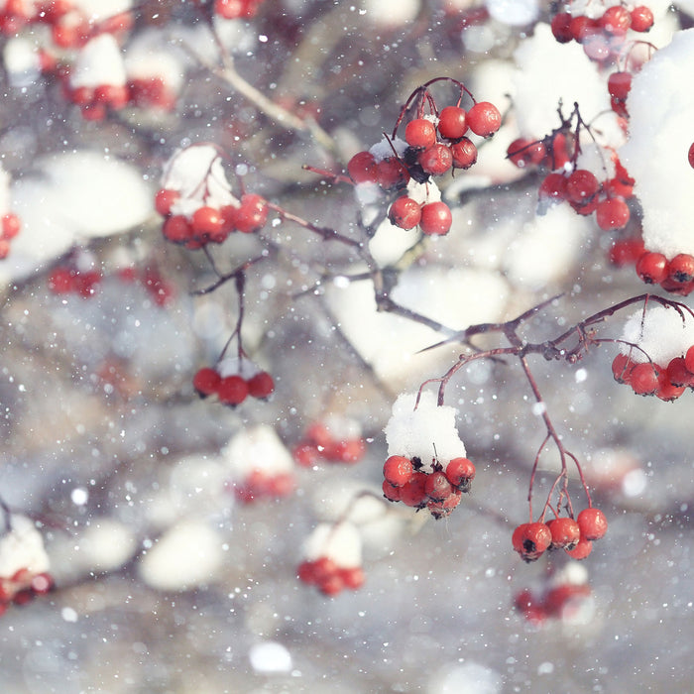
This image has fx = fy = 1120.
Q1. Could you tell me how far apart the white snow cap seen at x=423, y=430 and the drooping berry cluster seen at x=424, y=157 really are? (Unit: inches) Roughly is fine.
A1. 3 inches

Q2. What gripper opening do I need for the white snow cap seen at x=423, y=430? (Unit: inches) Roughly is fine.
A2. 1 inch

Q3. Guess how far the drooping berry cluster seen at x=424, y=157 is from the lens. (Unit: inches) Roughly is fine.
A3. 11 inches

